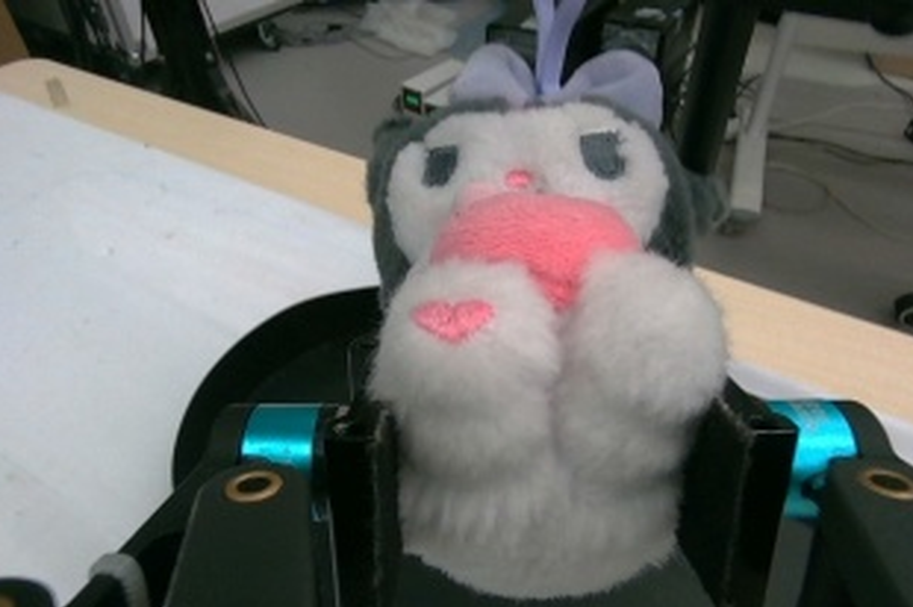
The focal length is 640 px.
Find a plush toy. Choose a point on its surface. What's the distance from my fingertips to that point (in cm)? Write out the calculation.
Where the fingertips would meet: at (513, 389), depth ≈ 11.2 cm
Plush toy: at (552, 366), depth ≈ 7.6 cm
Ahead = object depth − fingertip depth = 7.6 − 11.2 = -3.6 cm
Right of the fingertips ≈ 0.2 cm
Down from the fingertips ≈ -0.5 cm
Straight-line distance = √(ahead² + right² + down²) = √((-3.6)² + 0.2² + (-0.5)²) = 3.6 cm
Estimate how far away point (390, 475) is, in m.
0.079
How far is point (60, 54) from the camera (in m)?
2.021
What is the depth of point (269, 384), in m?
0.281
